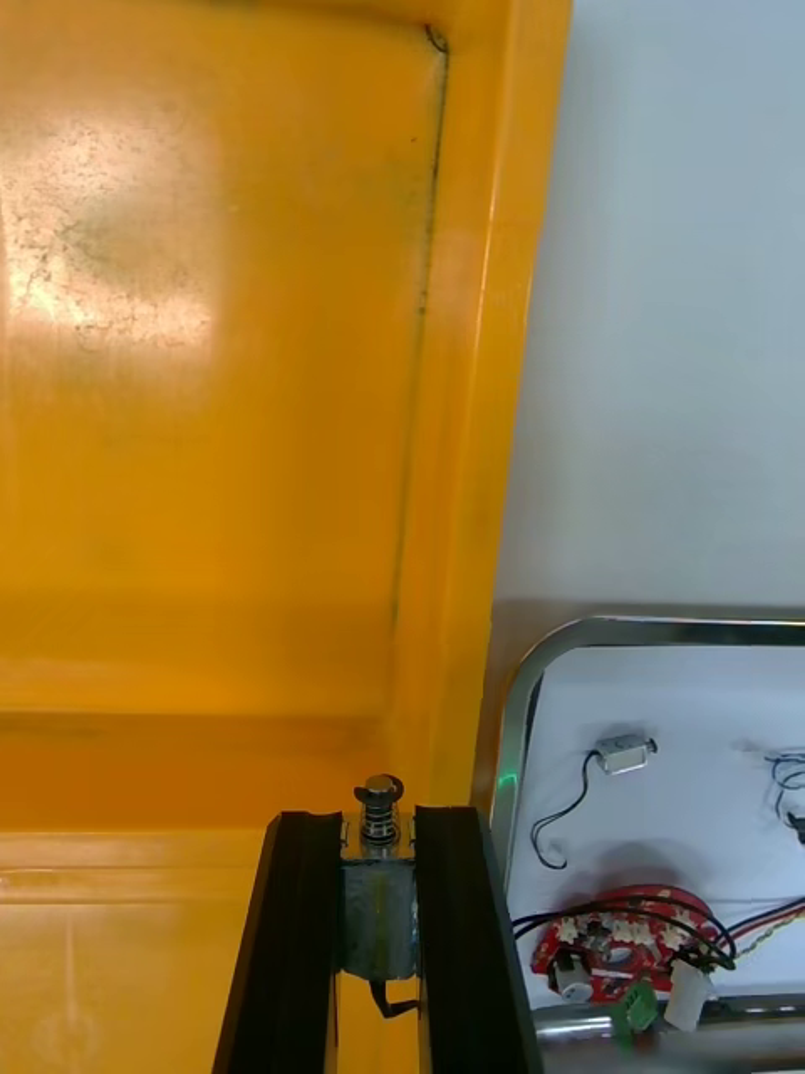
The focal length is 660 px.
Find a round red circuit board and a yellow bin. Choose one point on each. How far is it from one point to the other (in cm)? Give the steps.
Round red circuit board: at (612, 952), depth ~ 33.4 cm
Yellow bin: at (260, 353), depth ~ 24.8 cm
Offset across the image ~ 32.8 cm
Depth offset = 33.4 - 24.8 = 8.6 cm
Straight-line distance = sqrt(offset across the image**2 + depth offset**2) = sqrt(32.8**2 + 8.6**2) = 33.9 cm
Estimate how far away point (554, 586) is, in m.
0.287
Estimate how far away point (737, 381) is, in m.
0.274
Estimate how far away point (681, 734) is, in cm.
31.0
